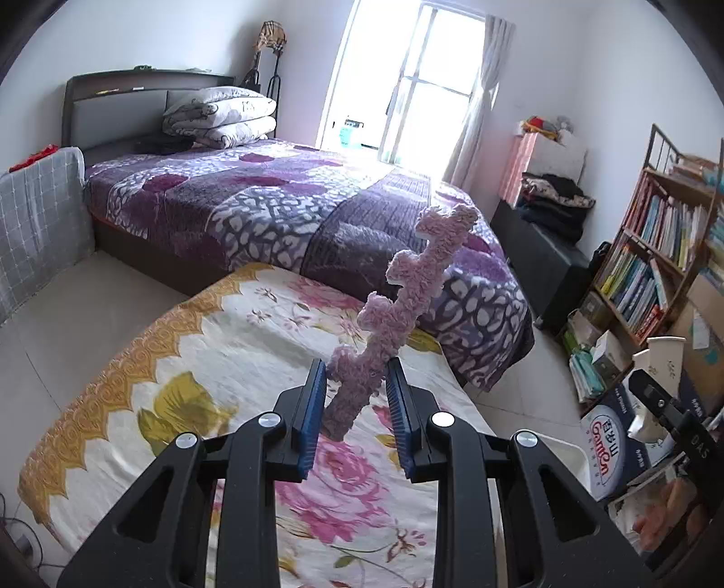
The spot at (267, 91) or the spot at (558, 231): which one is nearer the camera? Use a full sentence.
Of the spot at (267, 91) and the spot at (558, 231), the one in front from the camera's view is the spot at (558, 231).
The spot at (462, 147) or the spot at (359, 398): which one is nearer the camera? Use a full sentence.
Of the spot at (462, 147) and the spot at (359, 398), the one in front from the camera's view is the spot at (359, 398).
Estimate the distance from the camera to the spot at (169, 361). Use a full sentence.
The estimated depth of the spot at (169, 361) from the camera is 35 cm.
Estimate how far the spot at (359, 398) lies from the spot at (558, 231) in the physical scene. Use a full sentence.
Measured point to point, the spot at (558, 231) and the spot at (359, 398) are 189 cm apart.
